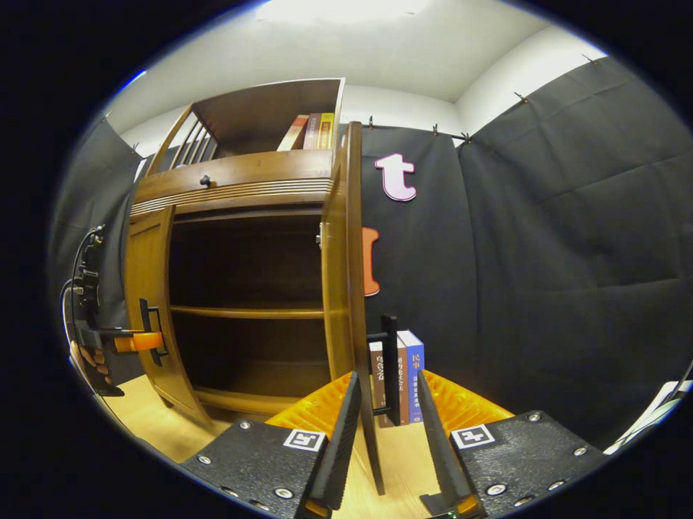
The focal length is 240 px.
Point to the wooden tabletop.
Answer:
(153,425)

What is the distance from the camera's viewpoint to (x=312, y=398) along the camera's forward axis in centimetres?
10.7

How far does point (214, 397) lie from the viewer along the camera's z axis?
0.402m

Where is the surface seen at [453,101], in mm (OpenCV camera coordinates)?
(1187, -2205, 1945)

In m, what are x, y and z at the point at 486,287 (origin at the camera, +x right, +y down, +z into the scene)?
(0.608, 0.142, 0.870)

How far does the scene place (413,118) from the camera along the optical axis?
186.4 cm

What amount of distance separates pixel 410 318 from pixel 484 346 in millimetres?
379

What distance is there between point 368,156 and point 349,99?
1530 millimetres

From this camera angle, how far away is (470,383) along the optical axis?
0.827 metres

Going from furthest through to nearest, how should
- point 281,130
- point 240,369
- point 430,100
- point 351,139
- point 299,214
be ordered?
point 430,100
point 281,130
point 240,369
point 299,214
point 351,139

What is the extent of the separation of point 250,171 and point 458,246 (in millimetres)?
898

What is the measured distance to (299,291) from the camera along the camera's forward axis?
0.763 metres

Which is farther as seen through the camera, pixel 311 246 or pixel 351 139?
pixel 311 246

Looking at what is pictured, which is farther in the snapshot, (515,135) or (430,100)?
(430,100)

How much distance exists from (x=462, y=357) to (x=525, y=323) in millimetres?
353

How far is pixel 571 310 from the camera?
1.502ft

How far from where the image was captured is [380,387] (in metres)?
0.452

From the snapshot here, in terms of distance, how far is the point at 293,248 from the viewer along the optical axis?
0.781m
